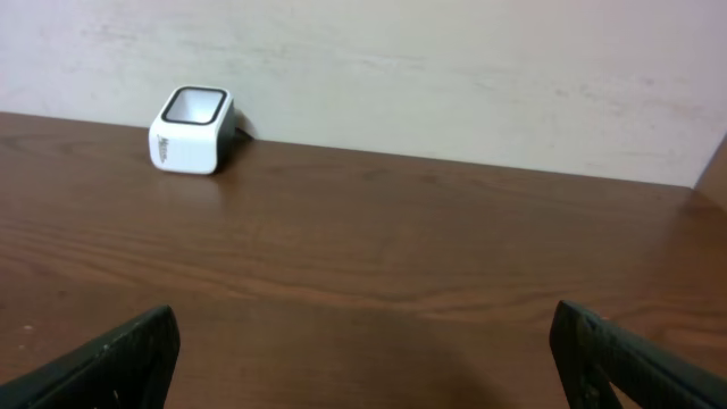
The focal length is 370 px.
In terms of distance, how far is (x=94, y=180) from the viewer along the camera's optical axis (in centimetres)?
45.1

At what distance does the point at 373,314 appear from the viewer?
0.31 m

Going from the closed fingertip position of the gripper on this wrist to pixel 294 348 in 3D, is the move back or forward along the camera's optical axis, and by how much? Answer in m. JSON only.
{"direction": "forward", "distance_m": 0.179}

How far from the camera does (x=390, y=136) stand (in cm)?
58.7

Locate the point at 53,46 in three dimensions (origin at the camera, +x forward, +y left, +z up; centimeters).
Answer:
(55.6, 46.6, 23.9)

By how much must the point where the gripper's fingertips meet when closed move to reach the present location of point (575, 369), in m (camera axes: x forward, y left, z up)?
(-0.009, -0.051, -0.004)

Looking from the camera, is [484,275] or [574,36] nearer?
[484,275]

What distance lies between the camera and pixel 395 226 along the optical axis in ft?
1.38

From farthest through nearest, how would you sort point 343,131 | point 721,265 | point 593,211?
point 343,131, point 593,211, point 721,265

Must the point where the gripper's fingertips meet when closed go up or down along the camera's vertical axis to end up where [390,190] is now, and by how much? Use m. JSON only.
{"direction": "up", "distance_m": 0.052}

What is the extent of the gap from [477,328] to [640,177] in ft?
1.57

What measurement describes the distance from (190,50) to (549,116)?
54.6 centimetres

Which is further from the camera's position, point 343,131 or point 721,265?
point 343,131

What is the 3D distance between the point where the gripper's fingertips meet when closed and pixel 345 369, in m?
0.19

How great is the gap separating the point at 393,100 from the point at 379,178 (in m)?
0.13

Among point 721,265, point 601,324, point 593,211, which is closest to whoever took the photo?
point 601,324

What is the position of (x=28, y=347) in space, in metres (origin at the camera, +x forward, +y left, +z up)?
(0.256, 0.232, -0.101)

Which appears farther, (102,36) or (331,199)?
(102,36)

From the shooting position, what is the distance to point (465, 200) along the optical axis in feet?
1.59

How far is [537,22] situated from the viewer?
0.49m

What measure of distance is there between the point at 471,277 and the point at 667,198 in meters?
0.40

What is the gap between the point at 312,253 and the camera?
0.37m

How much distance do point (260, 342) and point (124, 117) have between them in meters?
0.52

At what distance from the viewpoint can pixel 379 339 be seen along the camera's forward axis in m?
0.29

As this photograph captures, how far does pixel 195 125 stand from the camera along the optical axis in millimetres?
463

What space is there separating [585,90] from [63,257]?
66.7 centimetres

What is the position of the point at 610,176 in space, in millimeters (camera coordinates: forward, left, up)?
(592, -406, 43)
